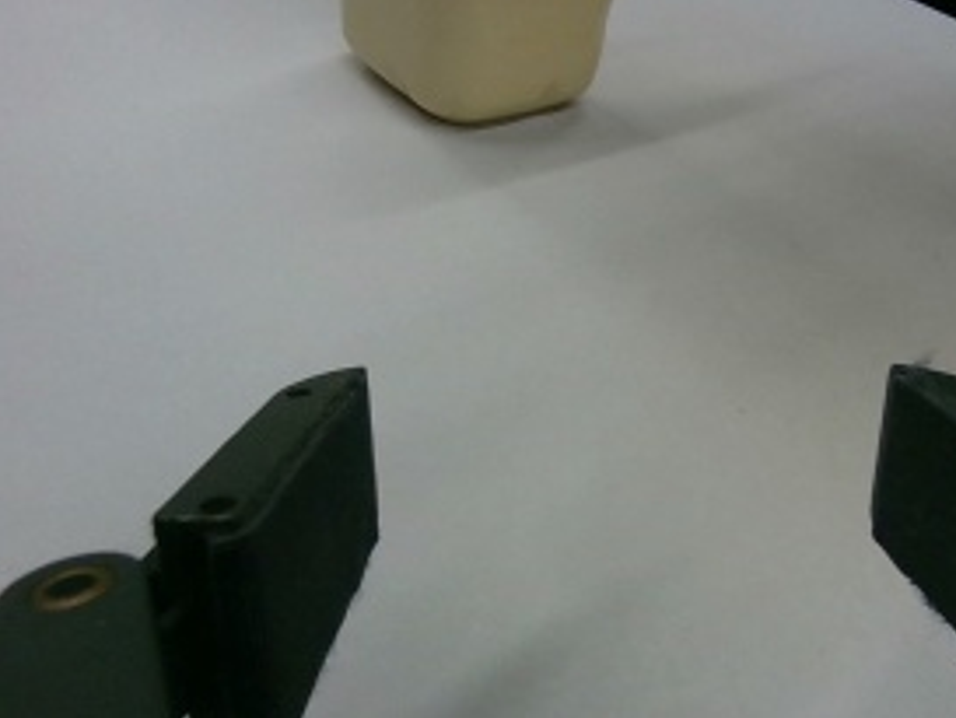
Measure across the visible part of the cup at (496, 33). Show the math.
Actual size ≈ 9.9 cm
Edges: (344, 33), (604, 33)
Size in pixels = 604 − 344 = 260 px
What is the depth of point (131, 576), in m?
0.064
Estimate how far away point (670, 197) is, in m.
0.279
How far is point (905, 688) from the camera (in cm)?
15.3
